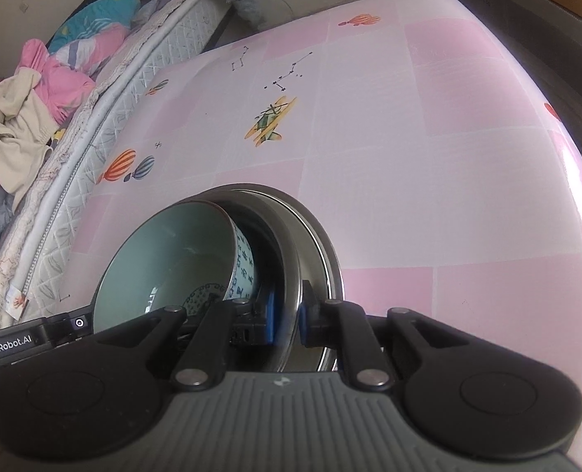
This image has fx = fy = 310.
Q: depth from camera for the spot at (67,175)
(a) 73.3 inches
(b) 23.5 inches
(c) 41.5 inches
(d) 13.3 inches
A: (b)
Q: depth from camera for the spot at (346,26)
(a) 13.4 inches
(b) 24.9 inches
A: (a)
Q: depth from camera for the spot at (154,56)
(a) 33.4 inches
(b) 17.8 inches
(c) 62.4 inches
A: (a)
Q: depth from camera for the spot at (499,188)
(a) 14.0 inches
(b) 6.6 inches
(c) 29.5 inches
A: (b)
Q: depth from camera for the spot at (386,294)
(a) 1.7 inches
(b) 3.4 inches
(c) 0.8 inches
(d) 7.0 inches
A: (d)
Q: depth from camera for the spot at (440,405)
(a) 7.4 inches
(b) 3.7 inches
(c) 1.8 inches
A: (c)
